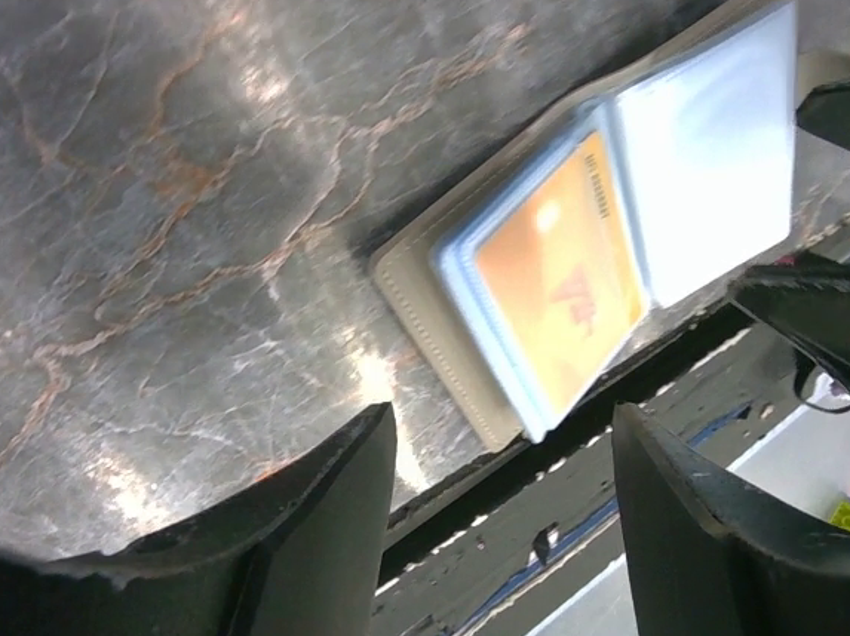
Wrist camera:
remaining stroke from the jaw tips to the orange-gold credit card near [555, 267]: 6 centimetres
